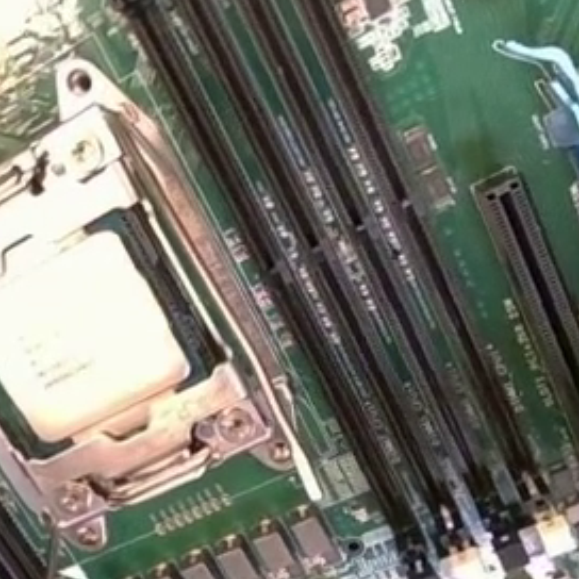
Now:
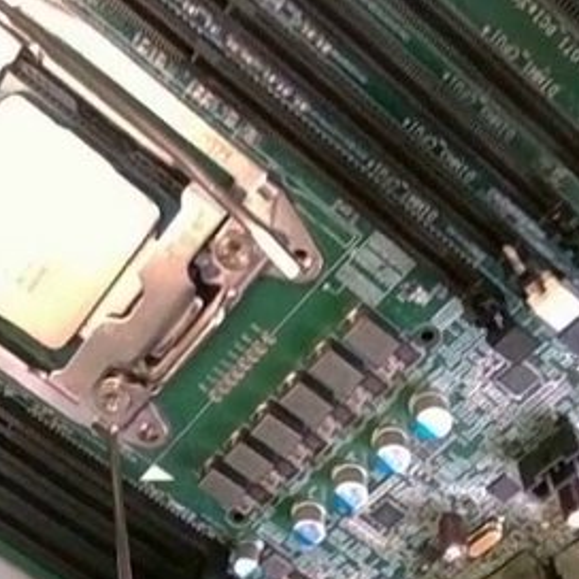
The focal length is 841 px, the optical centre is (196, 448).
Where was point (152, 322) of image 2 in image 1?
[141, 454]
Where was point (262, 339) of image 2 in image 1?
[221, 499]
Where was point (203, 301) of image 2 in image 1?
[190, 453]
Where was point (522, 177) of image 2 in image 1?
[475, 460]
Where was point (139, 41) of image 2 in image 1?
[230, 235]
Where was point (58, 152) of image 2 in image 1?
[127, 290]
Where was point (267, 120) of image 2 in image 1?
[304, 337]
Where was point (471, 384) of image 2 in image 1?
out of view
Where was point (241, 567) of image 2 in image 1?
out of view
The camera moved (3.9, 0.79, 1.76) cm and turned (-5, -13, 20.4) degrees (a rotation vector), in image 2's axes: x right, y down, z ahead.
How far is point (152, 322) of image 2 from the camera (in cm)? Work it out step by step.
Same point in image 1: (141, 454)
Lens distortion: small
Corrected for the turn = (141, 454) rotated by (5, 13, -20.4) degrees = (322, 366)
Parallax in x = 322 - 152 = 170 px
Pixels from centre = 322 - 196 = 126 px
Depth = (focal length * move right - pixels from centre * move ahead) / parallax = (841 * 3.9 - 126 * 1.76) / 170 = (3279.9 - 221.76) / 170 = 3058.14 / 170 = 18.0 cm
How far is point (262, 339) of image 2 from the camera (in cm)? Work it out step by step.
Same point in image 1: (221, 499)
Lens distortion: small
Corrected for the turn = (221, 499) rotated by (5, 13, -20.4) degrees = (416, 380)
Parallax in x = 416 - 262 = 154 px
Pixels from centre = 416 - 196 = 220 px
Depth = (focal length * move right - pixels from centre * move ahead) / parallax = (841 * 3.9 - 220 * 1.76) / 154 = (3279.9 - 387.2) / 154 = 2892.7 / 154 = 18.8 cm
